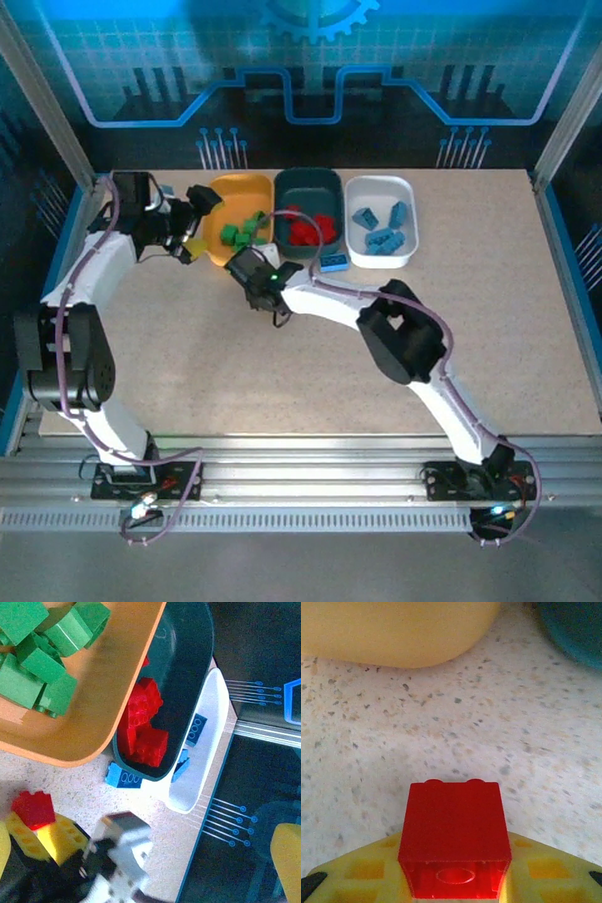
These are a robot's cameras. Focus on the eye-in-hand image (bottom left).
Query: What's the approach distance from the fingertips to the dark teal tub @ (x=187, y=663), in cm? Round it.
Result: 36
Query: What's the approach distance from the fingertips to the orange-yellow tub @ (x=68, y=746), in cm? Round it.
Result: 14
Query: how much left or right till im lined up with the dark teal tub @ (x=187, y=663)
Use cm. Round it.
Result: right by 7
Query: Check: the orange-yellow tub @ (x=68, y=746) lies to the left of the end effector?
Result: Yes.
